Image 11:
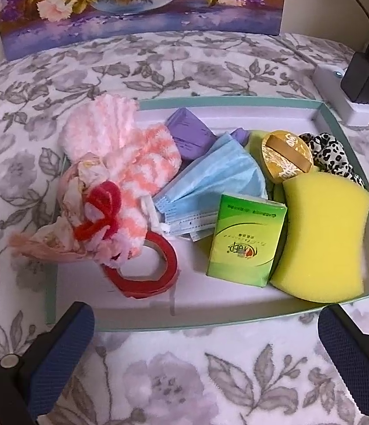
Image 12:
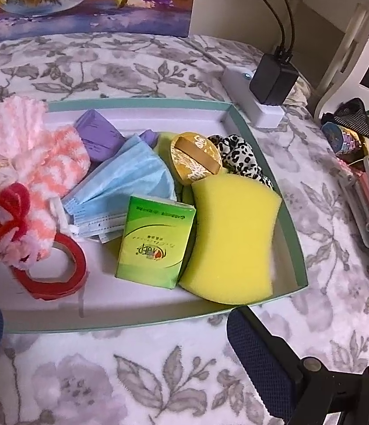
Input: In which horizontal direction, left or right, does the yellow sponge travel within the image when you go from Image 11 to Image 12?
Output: left
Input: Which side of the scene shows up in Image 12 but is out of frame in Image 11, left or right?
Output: right
